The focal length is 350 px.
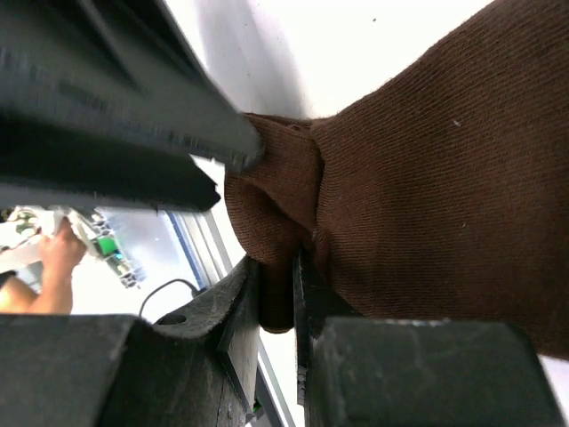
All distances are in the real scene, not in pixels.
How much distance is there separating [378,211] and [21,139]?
10.7cm

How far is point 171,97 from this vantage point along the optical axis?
0.297 feet

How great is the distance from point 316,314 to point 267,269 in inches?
2.12

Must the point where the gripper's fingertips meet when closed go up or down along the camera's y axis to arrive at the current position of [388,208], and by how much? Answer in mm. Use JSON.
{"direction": "up", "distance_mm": 19}

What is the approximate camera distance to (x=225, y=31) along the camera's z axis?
0.14 metres

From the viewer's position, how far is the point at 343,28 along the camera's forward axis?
0.10 m

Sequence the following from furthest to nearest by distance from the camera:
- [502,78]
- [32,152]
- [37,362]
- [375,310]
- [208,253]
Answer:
[208,253]
[375,310]
[32,152]
[502,78]
[37,362]

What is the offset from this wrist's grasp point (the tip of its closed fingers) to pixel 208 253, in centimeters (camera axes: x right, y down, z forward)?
(-6.0, 1.4, 12.5)

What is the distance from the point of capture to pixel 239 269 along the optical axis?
0.377ft

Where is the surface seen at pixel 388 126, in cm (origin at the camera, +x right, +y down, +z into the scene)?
(2.7, -2.3, 9.6)

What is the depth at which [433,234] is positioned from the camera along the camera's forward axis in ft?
0.33

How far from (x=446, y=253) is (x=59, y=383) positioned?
9.4cm

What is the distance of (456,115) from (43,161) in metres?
0.11

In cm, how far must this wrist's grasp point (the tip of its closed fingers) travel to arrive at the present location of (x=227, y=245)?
9.8

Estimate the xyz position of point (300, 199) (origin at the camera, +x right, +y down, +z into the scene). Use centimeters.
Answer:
(0.3, -0.4, 12.7)

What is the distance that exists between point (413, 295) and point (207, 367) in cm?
7.6

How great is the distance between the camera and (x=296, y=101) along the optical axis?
12.5 centimetres

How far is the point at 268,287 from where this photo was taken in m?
0.13

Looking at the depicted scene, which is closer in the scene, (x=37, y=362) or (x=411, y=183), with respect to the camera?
(x=37, y=362)

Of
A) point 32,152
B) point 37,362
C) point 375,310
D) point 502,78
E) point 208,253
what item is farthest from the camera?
point 208,253

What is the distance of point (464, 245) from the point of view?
9.4cm

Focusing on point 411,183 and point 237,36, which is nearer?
point 411,183

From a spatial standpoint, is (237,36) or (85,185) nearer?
(85,185)

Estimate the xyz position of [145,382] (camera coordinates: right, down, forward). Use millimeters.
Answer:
(-16, 19, 38)

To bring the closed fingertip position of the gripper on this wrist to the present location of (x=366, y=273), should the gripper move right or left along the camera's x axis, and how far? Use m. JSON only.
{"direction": "right", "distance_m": 0.031}

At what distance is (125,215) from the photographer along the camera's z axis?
48.5cm

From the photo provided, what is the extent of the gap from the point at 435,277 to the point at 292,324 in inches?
2.31
